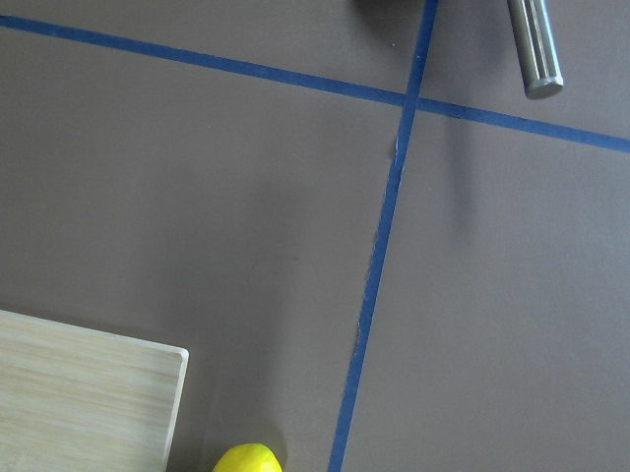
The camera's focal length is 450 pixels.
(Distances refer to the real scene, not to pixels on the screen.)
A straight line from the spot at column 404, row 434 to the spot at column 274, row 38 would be 32.6 cm long.
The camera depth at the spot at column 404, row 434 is 35.0 cm.
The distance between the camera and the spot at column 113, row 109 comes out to 36.0 cm.
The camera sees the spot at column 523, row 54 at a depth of 24.6 cm.
